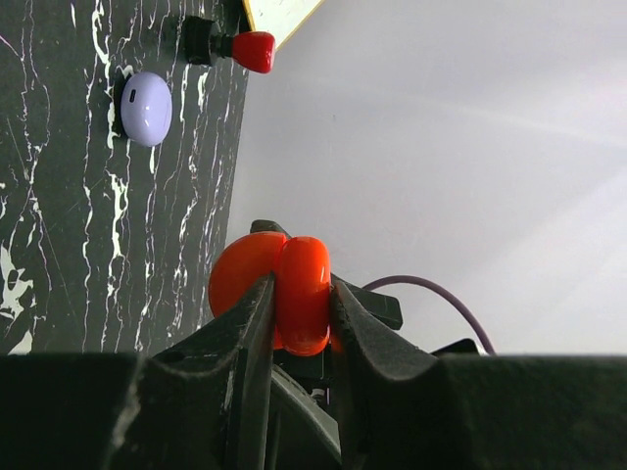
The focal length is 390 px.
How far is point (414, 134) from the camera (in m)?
0.676
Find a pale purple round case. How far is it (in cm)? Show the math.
Location: (147, 97)
Edge pixels: (146, 71), (146, 146)
Size in pixels = 146 - 71 = 75 px
Actual size ≈ 4.8 cm
Depth = focal length * actual size / size in pixels = 390 * 4.8 / 75 = 25.0 cm
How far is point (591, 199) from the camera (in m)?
0.677
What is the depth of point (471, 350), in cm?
24.2
